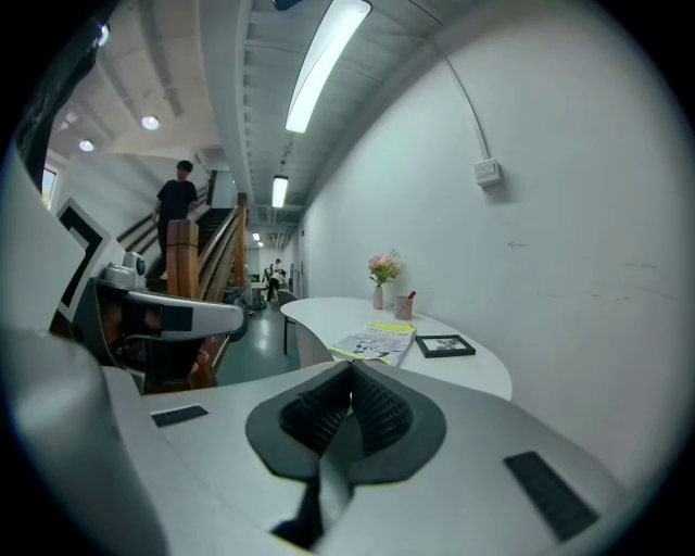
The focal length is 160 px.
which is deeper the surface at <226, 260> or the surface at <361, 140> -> the surface at <226, 260>
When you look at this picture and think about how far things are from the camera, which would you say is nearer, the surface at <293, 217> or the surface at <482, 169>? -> the surface at <482, 169>
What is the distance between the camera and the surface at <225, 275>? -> 7 feet
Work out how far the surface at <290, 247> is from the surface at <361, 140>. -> 12 feet
